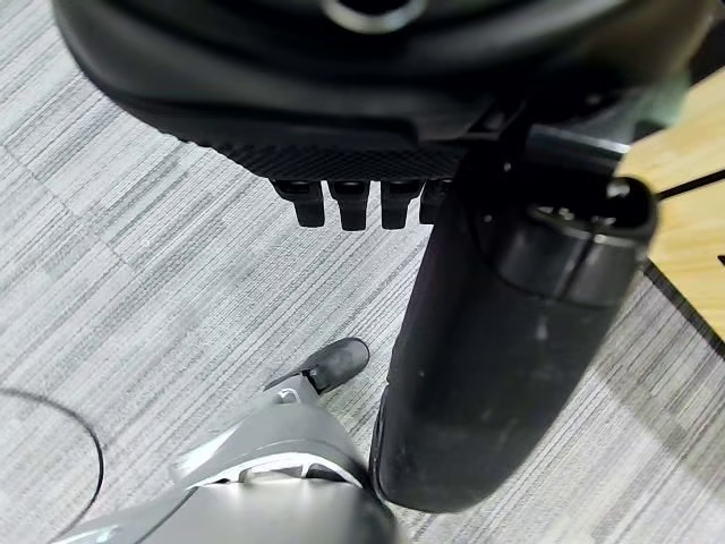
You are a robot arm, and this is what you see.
The scene depth at the spot at (259,387) is 57 centimeters.
The camera is separated from the spot at (399,342) by 7 centimeters.
Going straight from the spot at (265,166) to the spot at (562,518) covers 76 centimeters.
